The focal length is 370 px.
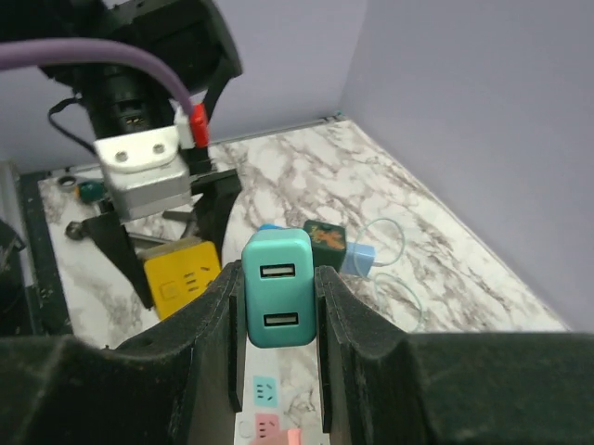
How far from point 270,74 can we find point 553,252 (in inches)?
25.95

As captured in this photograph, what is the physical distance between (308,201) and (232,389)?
2.065ft

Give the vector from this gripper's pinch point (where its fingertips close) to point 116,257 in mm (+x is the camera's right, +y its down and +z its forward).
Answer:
(-130, 5, 120)

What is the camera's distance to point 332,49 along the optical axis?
0.847 meters

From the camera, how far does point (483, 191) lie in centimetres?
71.1

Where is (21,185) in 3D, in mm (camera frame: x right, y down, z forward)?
(-483, -67, 626)

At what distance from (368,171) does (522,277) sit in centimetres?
37.2

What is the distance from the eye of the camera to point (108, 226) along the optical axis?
0.240 metres

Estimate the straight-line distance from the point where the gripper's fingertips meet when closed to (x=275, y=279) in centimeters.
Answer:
1.8

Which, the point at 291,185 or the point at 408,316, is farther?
the point at 291,185

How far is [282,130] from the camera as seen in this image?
0.881 meters

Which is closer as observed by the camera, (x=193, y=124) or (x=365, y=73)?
(x=193, y=124)

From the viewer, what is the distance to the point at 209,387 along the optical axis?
76 millimetres

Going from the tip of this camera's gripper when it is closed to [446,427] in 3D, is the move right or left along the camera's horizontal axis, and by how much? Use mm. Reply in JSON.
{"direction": "right", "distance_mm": 18}

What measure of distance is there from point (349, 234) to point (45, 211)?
0.521 metres

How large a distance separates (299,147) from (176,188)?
647 millimetres

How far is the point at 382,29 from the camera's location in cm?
80.0

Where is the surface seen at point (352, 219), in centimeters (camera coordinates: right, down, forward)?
(10.2, -1.0, 71.0)

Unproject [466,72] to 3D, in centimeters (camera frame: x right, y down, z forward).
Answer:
(31.0, -28.2, 67.0)

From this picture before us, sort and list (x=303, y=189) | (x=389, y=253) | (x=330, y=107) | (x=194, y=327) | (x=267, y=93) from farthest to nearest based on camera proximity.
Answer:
(x=330, y=107)
(x=267, y=93)
(x=303, y=189)
(x=389, y=253)
(x=194, y=327)

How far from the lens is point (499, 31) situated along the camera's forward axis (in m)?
0.599

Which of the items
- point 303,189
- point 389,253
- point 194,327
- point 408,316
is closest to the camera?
point 194,327

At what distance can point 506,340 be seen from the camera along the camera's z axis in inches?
1.33

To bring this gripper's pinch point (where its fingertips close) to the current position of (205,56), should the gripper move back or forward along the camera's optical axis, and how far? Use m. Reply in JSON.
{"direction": "forward", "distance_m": 0.109}

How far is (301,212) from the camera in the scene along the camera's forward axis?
69.6cm

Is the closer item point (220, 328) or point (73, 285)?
point (220, 328)

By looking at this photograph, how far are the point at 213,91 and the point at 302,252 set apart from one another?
0.194 m
